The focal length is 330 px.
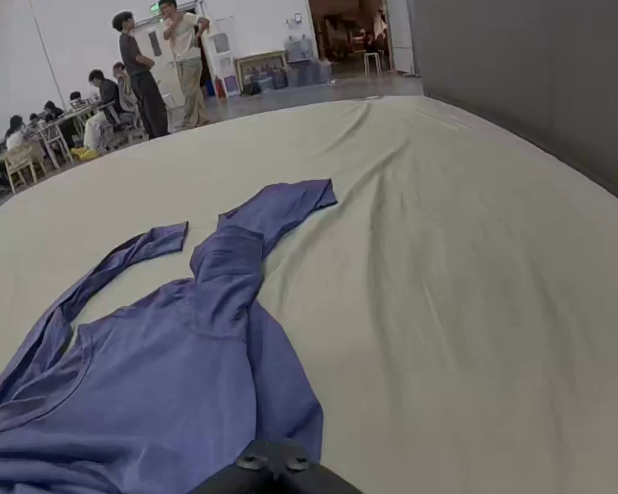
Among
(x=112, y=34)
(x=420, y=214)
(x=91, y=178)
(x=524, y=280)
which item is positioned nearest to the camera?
(x=524, y=280)

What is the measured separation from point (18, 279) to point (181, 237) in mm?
373

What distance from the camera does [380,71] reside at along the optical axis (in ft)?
21.896

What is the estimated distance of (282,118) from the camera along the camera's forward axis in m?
1.052

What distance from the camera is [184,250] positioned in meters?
0.434

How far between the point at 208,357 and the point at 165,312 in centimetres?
9.1

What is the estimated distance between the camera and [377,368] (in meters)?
0.247

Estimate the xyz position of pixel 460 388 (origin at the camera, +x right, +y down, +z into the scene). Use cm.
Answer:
(12.0, 10.4, 22.1)

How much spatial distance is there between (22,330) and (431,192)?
2.106 ft

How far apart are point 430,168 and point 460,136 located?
238 mm

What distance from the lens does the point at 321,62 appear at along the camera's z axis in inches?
216.46

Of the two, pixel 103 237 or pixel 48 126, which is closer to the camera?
pixel 103 237

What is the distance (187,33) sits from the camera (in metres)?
3.170

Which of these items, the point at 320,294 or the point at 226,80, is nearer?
the point at 320,294

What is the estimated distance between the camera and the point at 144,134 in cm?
428.1

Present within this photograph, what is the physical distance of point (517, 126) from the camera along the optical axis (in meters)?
0.714

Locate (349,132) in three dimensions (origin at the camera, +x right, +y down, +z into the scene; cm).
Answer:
(10.5, -29.2, 80.6)

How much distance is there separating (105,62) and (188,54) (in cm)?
378.9

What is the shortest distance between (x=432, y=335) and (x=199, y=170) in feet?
2.059

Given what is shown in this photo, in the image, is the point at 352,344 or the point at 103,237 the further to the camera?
the point at 103,237

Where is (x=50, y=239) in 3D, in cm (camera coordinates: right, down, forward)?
(-56.9, -3.8, 58.1)

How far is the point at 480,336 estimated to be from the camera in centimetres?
25.9

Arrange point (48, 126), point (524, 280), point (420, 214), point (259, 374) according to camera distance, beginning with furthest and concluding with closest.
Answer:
point (48, 126), point (420, 214), point (524, 280), point (259, 374)
